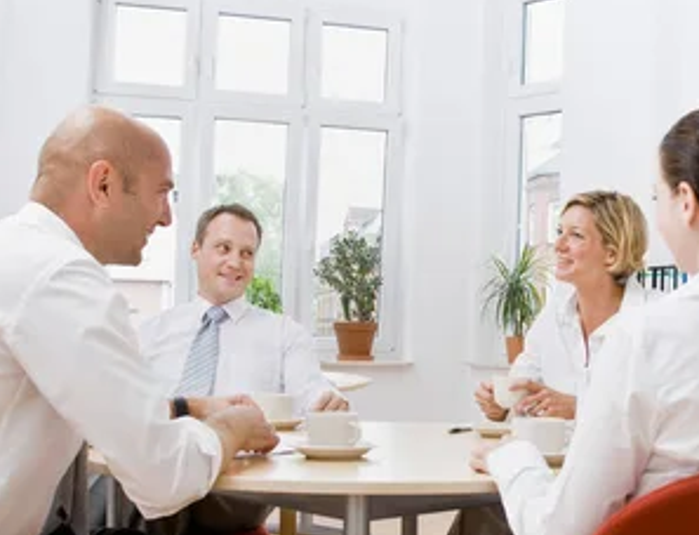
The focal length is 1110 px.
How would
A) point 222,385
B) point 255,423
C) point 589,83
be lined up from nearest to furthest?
point 255,423
point 222,385
point 589,83

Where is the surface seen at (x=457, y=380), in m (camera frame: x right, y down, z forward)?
(0.70, 0.73, 7.10)

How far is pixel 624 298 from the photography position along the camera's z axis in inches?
123

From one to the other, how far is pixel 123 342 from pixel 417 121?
5.70 metres

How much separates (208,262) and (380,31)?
460cm

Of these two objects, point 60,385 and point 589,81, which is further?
point 589,81

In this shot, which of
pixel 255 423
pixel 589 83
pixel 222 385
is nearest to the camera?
pixel 255 423

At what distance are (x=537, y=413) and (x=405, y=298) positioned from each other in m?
4.96

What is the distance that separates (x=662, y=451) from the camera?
142cm

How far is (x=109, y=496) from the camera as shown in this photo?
2634 mm

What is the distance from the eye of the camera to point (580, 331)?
3132 millimetres

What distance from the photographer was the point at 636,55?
20.5ft

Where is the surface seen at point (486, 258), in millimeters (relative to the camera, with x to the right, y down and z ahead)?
(878, -60, 7079)

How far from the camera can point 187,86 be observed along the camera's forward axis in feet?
23.9

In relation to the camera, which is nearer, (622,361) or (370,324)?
(622,361)

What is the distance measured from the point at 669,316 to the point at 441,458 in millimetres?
679

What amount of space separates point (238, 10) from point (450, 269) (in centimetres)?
217

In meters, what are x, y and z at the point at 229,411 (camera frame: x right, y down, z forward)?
(-0.20, 0.24, 1.89)

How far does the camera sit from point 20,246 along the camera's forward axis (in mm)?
1665

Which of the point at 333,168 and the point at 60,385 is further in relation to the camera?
the point at 333,168

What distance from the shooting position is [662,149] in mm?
1662

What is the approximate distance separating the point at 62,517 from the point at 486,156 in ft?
17.7

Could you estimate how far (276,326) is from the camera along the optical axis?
3266mm
